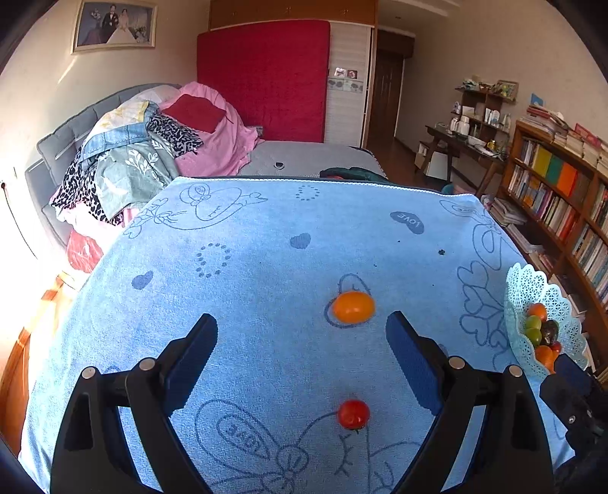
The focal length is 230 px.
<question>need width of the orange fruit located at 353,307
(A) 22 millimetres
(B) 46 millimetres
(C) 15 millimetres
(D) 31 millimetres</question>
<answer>(B)</answer>
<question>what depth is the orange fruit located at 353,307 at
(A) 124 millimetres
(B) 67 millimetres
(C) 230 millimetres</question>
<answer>(C)</answer>
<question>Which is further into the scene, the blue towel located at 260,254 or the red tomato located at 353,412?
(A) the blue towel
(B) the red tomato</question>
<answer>(A)</answer>
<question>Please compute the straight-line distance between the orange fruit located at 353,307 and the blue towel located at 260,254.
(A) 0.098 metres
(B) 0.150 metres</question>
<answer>(B)</answer>
